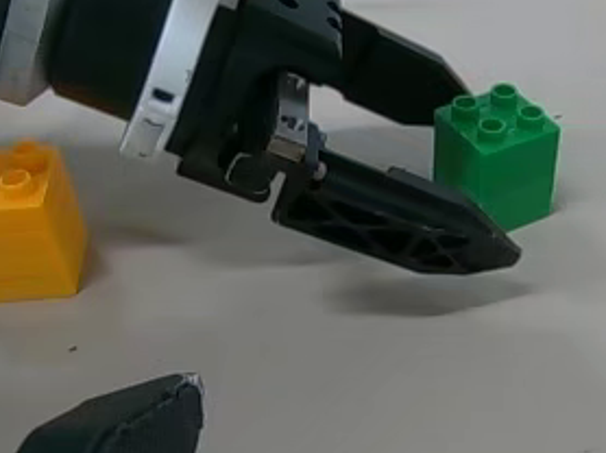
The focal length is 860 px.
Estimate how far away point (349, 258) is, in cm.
27.8
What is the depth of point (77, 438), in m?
0.08
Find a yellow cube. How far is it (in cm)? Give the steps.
Position in the image: (7, 214)
Endpoints: (4, 152), (18, 299)
Apparent span = sqrt((18 - 4)**2 + (299 - 152)**2) = 148 px
Actual span ~ 4.4 cm
Depth = focal length * actual span / apparent span = 860 * 4.4 / 148 = 25.6 cm
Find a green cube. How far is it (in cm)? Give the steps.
Position in the image: (498, 142)
Endpoints: (433, 150), (557, 161)
Apparent span = sqrt((557 - 433)**2 + (161 - 150)**2) = 124 px
Actual span ~ 4.1 cm
Depth = focal length * actual span / apparent span = 860 * 4.1 / 124 = 28.4 cm
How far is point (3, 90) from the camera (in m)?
0.23
